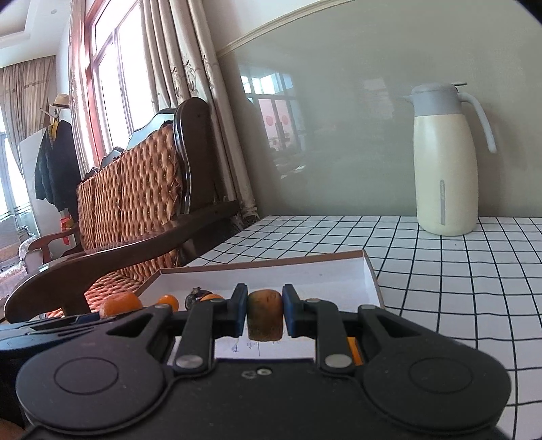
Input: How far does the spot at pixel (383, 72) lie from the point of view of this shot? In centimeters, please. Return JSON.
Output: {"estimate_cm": 44.2}
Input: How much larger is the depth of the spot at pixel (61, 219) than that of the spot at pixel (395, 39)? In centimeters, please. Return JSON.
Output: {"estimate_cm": 145.1}
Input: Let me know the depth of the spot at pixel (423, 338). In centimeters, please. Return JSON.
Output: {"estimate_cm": 6.0}
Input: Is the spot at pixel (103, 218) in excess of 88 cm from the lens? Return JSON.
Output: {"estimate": true}
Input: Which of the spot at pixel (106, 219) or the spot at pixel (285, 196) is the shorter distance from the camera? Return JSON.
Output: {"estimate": "spot at pixel (285, 196)"}
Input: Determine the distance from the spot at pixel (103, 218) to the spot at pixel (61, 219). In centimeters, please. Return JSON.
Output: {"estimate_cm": 129.1}
